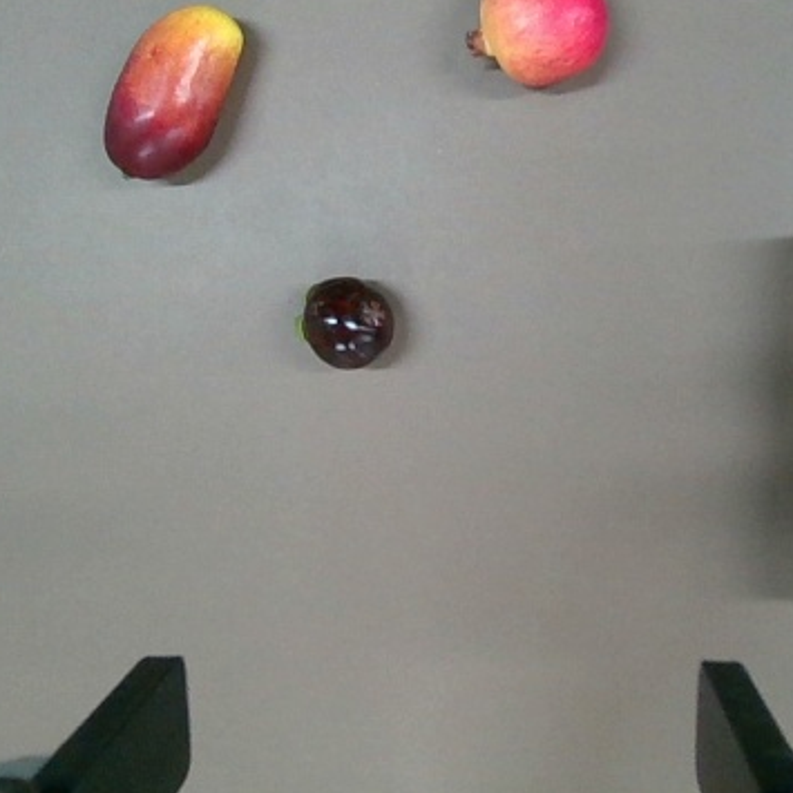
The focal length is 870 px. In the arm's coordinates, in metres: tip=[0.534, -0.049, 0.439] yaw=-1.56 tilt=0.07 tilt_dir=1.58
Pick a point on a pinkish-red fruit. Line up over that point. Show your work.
Pinkish-red fruit: pixel (541, 10)
Where the gripper would land: (524, 411)
Error right in the picture ≈ 0.018 m
Error up in the picture ≈ 0.247 m
Picture right, in the arm's axes = (cos(yaw), sin(yaw)) = (cos(-1.56), sin(-1.56)) = (0.011, -1.000)
Picture up, in the arm's axes = (-sin(yaw), cos(yaw)) = (1.000, 0.011)
Move = error right · picture right + error up · picture up = 0.018 · (0.011, -1.000) + 0.247 · (1.000, 0.011) = (0.247, -0.015) m
Target = tip + move = (0.534, -0.049) + (0.247, -0.015) = (0.781, -0.064) m
Distance to move = √(0.247² + (-0.015)²) = 0.247 m
Lined up before moving (within 0.02 m)? 0.247 ≥ 0.02, so no
